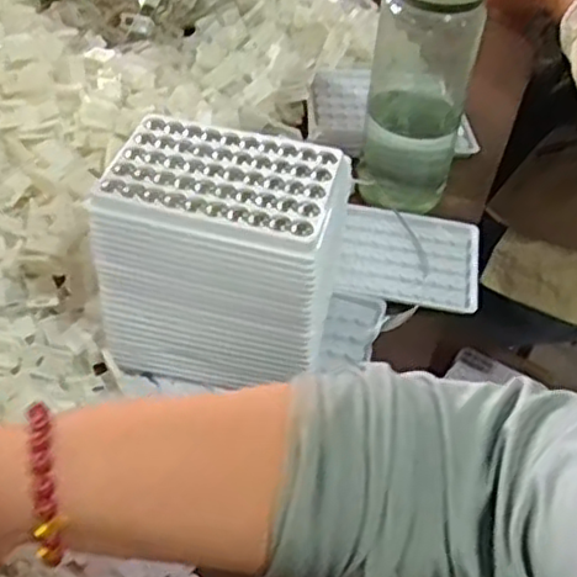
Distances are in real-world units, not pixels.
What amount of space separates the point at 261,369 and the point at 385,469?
0.575 ft

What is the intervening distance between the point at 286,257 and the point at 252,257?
0.065 ft

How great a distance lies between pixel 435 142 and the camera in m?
0.60

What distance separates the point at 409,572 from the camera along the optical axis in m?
0.33

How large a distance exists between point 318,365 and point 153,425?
21.8cm

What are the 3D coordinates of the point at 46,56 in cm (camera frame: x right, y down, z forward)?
(-19.1, -18.3, 62.5)

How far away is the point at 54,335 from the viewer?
1.692ft

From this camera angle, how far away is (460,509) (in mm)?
316

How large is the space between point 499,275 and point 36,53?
0.57 m

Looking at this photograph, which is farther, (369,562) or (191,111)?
(191,111)

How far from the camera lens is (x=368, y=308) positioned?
1.818ft

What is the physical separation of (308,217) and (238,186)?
4.5cm

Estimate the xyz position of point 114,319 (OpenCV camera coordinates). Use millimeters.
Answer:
(-104, 19, 477)

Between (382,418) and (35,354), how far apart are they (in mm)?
258

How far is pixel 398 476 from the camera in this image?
1.043 feet

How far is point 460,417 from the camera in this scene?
1.073ft

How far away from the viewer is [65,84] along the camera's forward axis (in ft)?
1.99

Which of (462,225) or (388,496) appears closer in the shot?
(388,496)

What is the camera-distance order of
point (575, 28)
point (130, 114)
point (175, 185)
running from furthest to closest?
point (575, 28) → point (130, 114) → point (175, 185)

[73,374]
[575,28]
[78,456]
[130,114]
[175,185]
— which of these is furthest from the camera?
[575,28]

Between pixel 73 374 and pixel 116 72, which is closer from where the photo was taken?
pixel 73 374

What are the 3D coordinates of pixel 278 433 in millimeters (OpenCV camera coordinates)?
(-4, 60, 331)

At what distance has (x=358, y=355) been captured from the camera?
533 millimetres
